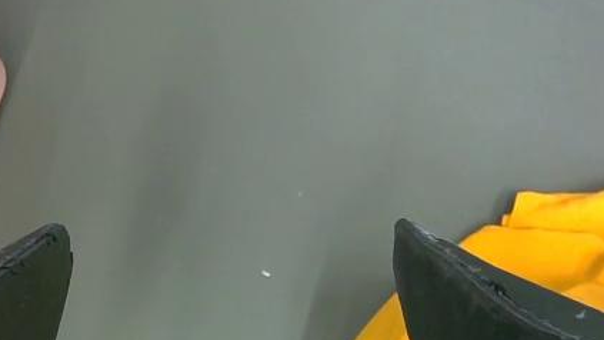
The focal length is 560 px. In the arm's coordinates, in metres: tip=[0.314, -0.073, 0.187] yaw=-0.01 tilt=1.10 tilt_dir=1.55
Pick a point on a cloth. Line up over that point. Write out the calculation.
Cloth: at (600, 249)
Spot straight below the gripper: (228, 267)
Offset right in the picture ≈ 0.193 m
Offset up in the picture ≈ 0.008 m
Picture right, in the arm's axes = (cos(yaw), sin(yaw)) = (cos(-0.01), sin(-0.01)) = (1.000, -0.010)
Picture up, in the arm's axes = (-sin(yaw), cos(yaw)) = (0.010, 1.000)
Move = offset right · picture right + offset up · picture up = 0.193 · (1.000, -0.010) + 0.008 · (0.010, 1.000) = (0.193, 0.006) m
Target = tip + move = (0.314, -0.073) + (0.193, 0.006) = (0.507, -0.067) m
Distance to move = √(0.193² + 0.006²) = 0.193 m
Lined up already (within 0.02 m)? 0.193 ≥ 0.02, so no
